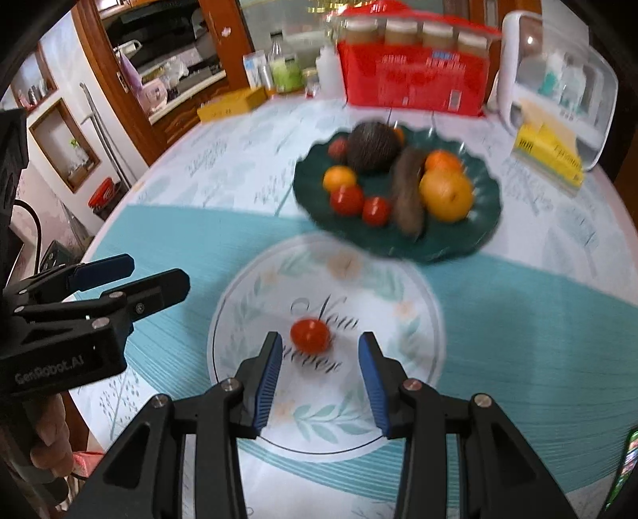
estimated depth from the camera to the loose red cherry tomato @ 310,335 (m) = 0.168
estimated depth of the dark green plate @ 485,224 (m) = 0.190
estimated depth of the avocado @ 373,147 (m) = 0.230
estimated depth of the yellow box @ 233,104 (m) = 0.473
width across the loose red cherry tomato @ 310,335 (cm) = 3.0
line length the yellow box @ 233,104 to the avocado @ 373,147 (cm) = 46.7
